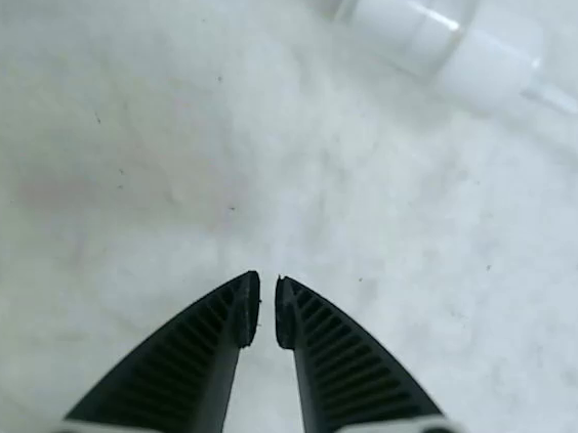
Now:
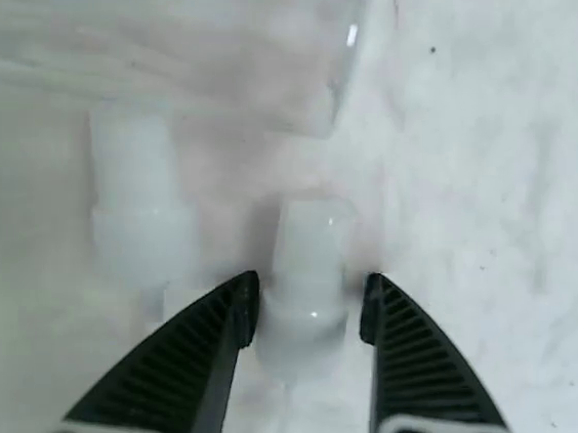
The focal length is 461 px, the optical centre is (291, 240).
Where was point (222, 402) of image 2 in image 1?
on the gripper
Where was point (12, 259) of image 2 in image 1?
out of view
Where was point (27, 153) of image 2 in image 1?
out of view
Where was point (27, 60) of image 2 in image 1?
out of view
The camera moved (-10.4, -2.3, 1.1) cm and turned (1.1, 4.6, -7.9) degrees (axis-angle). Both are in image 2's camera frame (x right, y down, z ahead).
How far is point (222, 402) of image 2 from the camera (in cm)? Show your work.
Match in image 1: it moves with the camera, so can't triangulate
Estimated depth: about 10.8 cm
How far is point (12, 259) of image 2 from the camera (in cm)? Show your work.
Match in image 1: out of view, so can't triangulate
Estimated depth: about 12.5 cm
